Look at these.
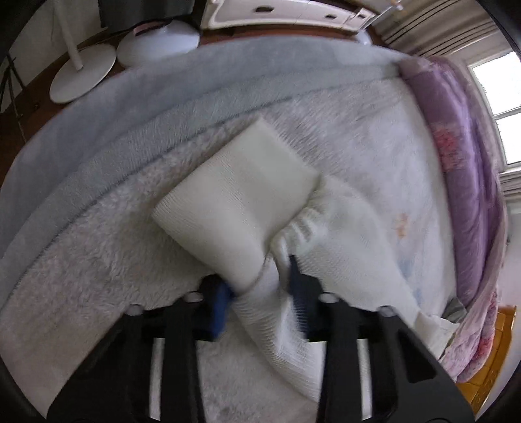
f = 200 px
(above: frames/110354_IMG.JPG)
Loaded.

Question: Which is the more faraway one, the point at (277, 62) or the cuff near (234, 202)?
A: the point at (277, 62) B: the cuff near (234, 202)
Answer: A

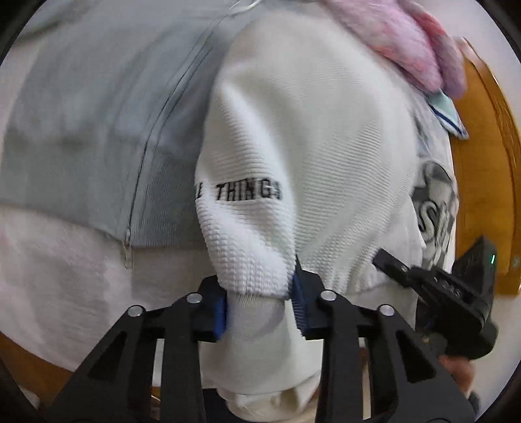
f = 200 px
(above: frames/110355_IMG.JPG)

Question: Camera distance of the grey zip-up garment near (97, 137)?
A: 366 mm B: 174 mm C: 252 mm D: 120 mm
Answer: D

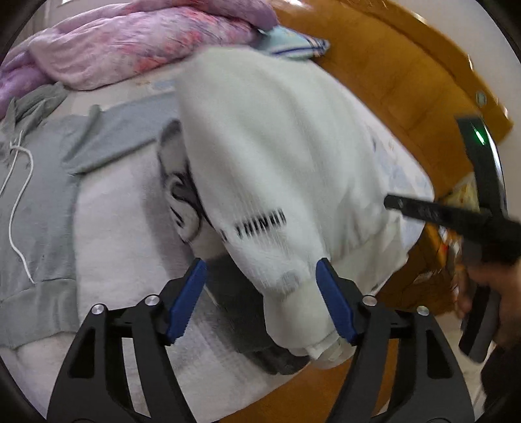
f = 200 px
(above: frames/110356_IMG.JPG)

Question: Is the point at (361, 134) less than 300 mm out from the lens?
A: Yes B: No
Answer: A

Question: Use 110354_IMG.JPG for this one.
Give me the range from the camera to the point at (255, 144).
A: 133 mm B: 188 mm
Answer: A

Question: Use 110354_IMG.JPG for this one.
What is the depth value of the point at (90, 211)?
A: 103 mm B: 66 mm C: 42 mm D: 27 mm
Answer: A

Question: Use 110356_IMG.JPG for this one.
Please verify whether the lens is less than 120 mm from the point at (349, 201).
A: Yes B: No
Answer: B

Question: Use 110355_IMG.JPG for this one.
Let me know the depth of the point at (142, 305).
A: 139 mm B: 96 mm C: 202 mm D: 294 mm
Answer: A

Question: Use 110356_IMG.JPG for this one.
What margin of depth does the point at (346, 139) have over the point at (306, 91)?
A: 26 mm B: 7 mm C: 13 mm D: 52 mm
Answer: A

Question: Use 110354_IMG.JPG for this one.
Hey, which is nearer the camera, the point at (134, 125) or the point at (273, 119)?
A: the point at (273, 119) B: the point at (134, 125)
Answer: B

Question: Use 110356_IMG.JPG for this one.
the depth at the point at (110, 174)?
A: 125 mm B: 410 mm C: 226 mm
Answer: C

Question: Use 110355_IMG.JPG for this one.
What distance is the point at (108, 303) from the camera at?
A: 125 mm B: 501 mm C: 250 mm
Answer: A

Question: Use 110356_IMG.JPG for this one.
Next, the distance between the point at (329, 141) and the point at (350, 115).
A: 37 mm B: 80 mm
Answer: B

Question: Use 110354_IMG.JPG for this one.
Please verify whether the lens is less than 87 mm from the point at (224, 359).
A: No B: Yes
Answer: A

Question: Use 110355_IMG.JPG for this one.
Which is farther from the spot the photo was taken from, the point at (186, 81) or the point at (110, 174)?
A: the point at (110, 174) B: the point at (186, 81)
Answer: B

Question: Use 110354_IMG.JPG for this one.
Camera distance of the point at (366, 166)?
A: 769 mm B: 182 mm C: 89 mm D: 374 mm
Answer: B

